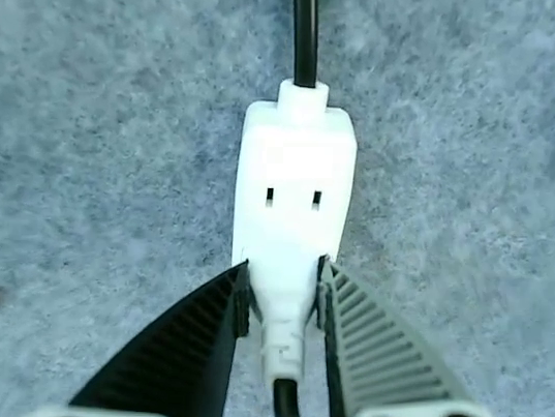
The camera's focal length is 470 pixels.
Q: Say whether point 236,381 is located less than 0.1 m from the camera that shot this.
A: no
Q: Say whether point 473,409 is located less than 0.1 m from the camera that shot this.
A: yes
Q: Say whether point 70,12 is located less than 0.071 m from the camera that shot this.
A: no
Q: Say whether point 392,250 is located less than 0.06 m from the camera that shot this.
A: no
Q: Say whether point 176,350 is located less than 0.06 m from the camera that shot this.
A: no
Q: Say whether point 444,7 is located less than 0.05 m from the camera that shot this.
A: no
